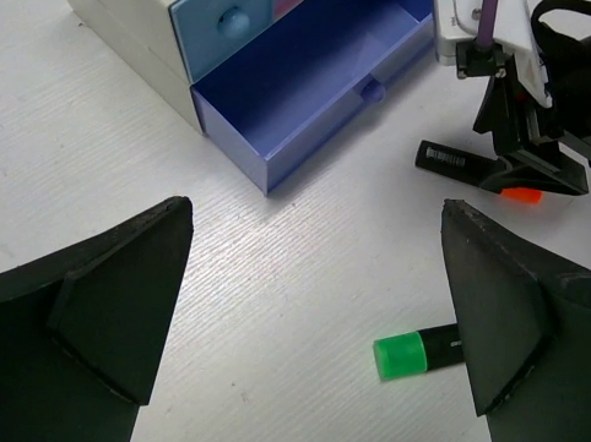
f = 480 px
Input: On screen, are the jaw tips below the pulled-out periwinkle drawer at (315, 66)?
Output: Yes
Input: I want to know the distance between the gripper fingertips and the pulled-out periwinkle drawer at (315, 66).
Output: 29.0 cm
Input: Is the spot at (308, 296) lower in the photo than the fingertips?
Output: Yes
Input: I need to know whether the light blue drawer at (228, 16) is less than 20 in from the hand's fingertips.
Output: Yes
